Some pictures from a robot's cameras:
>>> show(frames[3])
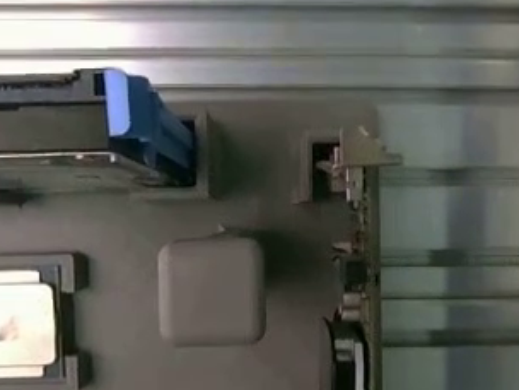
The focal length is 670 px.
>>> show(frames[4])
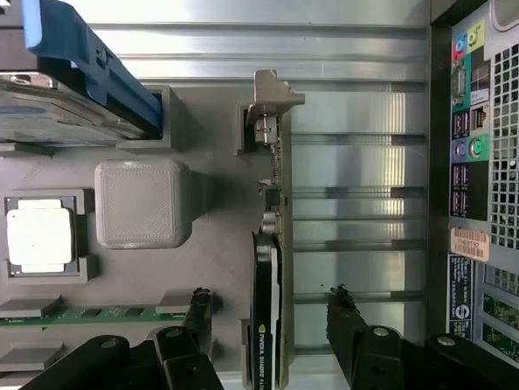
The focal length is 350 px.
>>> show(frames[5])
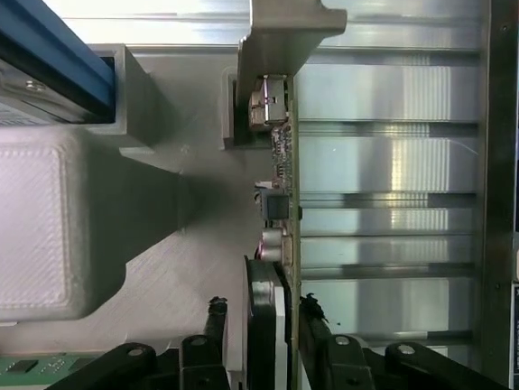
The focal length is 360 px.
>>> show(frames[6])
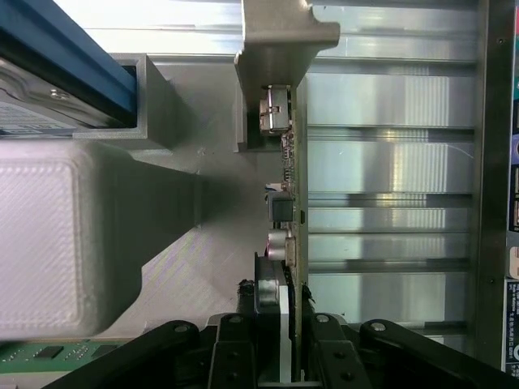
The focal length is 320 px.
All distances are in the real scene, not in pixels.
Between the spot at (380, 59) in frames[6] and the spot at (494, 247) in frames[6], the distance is 5.0 inches.
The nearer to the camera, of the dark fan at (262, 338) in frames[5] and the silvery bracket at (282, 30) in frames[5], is the silvery bracket.
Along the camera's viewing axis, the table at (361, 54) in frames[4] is 10.0 inches out.
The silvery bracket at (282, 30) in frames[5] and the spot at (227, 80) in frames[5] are 3.2 inches apart.
